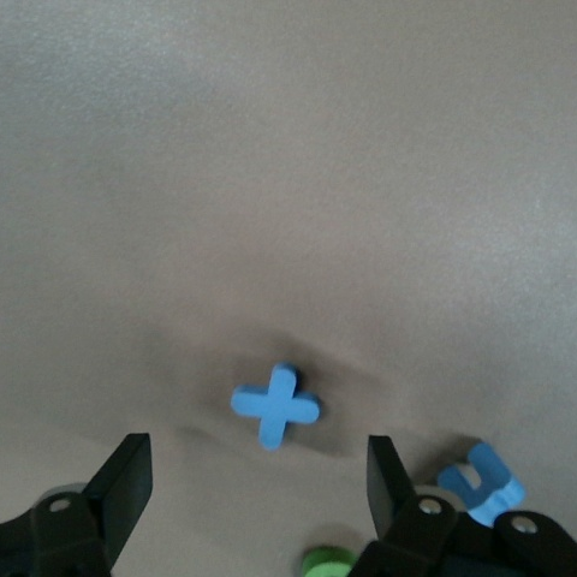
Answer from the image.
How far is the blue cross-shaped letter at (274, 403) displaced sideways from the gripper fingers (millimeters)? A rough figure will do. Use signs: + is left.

-6

